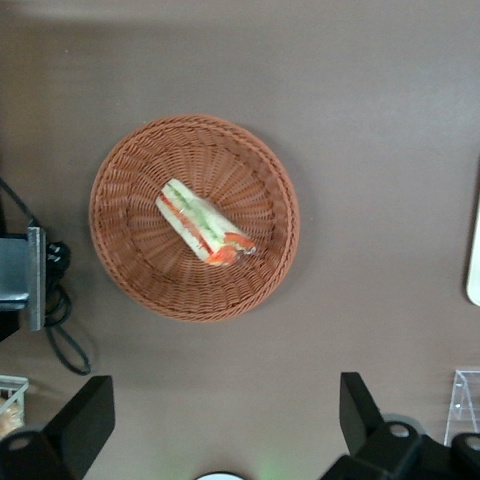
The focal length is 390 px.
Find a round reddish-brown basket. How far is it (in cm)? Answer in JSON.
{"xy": [131, 250], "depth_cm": 58.2}
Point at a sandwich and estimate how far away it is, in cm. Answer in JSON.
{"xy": [203, 223], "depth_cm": 49.0}
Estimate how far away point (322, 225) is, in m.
0.595
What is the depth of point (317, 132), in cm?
56.0
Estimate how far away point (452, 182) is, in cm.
57.9
